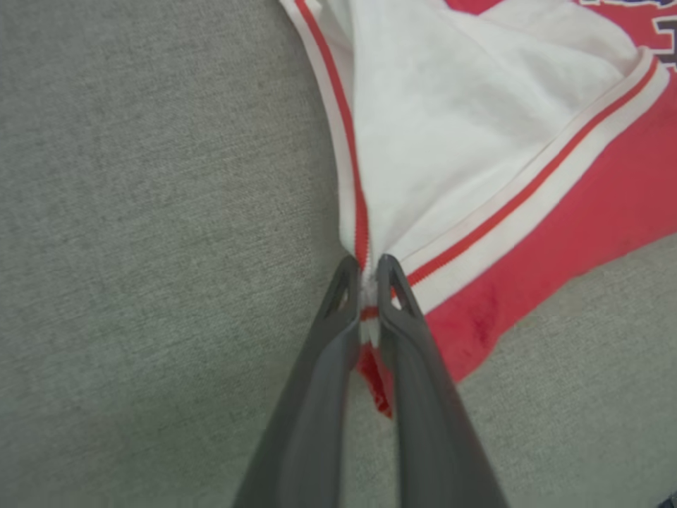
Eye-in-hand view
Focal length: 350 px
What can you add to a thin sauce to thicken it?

A cornstarch slurry

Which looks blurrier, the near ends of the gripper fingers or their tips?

The near ends

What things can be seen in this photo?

Gripper, red and white garment, grey surface

Where along the depth axis is the garment near 469,141, counting from the camera?

About 12.5 centimeters.

Tell me how far it is between point 51,73 and the garment near 469,141.

About 14.9 centimeters.

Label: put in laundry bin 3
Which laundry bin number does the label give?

3

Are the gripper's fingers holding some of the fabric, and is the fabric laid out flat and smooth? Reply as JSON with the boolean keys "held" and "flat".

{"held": true, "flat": false}

